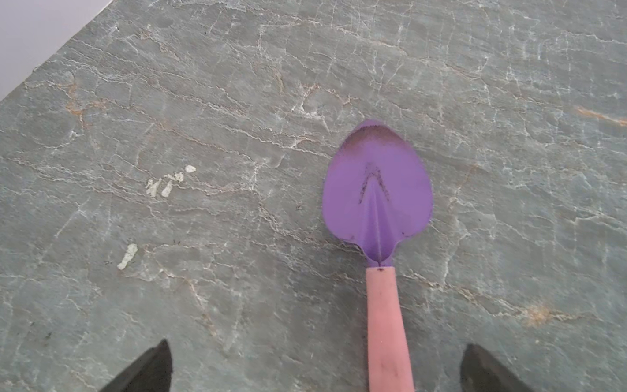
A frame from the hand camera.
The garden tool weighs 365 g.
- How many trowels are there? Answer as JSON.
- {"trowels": 1}
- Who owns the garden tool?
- I can't tell from the photo who owns it.
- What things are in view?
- Garden trowel, grey veined stone surface, gripper tips
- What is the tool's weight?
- 365 g
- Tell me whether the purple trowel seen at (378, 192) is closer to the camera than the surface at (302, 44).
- Yep
